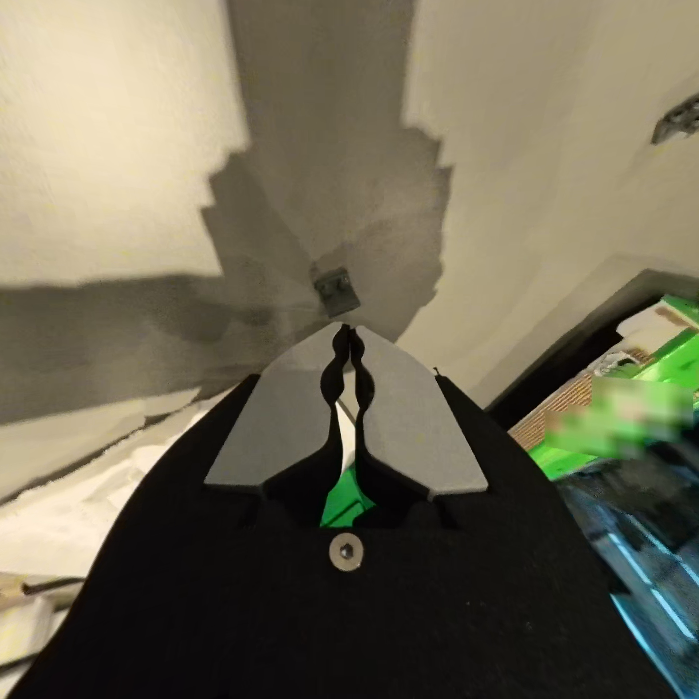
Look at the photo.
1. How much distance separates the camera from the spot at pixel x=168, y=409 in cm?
16.7
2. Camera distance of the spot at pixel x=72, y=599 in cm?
240.5
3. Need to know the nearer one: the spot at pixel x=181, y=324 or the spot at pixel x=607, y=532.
spot at pixel x=181, y=324
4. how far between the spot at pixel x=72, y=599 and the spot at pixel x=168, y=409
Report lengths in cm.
371.2
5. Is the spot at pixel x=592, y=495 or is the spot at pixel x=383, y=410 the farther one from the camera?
spot at pixel x=592, y=495
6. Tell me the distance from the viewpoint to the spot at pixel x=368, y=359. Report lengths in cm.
10.2
